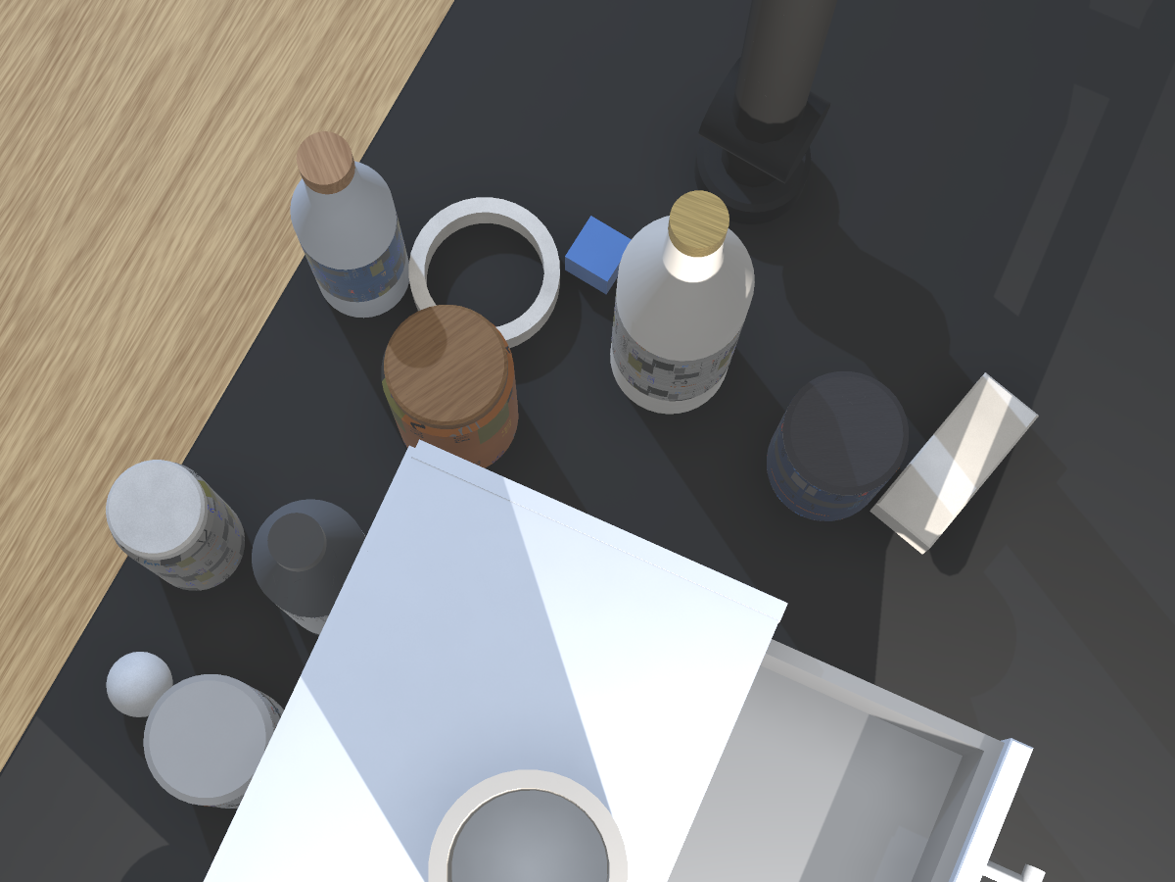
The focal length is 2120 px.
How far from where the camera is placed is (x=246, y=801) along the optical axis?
103.5cm

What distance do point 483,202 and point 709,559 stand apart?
26.8cm

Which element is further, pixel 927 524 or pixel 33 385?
pixel 33 385

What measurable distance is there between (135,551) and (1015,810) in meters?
0.556

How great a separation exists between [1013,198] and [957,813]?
474mm

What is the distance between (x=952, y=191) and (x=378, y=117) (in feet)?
3.185

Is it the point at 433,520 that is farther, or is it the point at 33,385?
the point at 33,385

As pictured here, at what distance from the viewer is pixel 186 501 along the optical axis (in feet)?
3.898

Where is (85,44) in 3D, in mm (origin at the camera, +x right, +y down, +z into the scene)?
(-528, -417, 2228)

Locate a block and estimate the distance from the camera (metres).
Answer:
(954, 464), 1.313 metres

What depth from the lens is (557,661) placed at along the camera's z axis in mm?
1049

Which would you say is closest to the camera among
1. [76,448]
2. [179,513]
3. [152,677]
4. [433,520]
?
[433,520]

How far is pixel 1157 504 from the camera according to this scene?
134.2 cm

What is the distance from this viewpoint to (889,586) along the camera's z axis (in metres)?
1.330

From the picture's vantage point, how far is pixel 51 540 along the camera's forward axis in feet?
6.986

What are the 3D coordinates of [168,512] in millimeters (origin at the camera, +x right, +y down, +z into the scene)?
(-235, 40, 1187)

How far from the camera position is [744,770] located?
112.3 centimetres

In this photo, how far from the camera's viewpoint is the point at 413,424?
1211 millimetres
